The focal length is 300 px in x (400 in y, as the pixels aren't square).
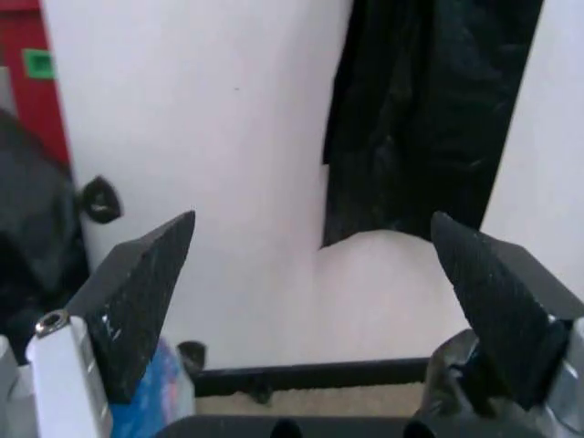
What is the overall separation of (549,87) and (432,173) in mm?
245

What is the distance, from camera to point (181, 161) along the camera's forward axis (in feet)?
1.654

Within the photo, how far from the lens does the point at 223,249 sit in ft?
1.843

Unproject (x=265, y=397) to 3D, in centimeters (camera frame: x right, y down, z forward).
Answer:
(-5.4, 29.0, 65.1)

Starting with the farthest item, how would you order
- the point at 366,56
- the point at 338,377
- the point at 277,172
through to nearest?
1. the point at 338,377
2. the point at 277,172
3. the point at 366,56

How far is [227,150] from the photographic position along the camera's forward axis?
50.6 cm

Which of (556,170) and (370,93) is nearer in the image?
(370,93)

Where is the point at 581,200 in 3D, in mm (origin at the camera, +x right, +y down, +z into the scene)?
(597, -35, 599)

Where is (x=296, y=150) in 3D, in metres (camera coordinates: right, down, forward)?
(0.011, -0.095, 0.517)

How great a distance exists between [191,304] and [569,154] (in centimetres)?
77.4

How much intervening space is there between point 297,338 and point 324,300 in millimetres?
91

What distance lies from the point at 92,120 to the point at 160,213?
5.92 inches

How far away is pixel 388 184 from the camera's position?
0.530m

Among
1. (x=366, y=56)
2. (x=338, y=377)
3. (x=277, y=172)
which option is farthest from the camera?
(x=338, y=377)

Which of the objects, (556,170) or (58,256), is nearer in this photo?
(58,256)

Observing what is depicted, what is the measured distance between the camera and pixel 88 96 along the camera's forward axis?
0.459m

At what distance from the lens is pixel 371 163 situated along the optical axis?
1.582ft

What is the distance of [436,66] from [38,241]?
605 millimetres

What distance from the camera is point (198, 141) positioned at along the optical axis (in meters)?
0.497

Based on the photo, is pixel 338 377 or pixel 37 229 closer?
pixel 37 229

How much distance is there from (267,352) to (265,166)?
31.4cm

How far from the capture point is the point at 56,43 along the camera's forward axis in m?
0.434

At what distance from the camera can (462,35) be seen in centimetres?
44.2
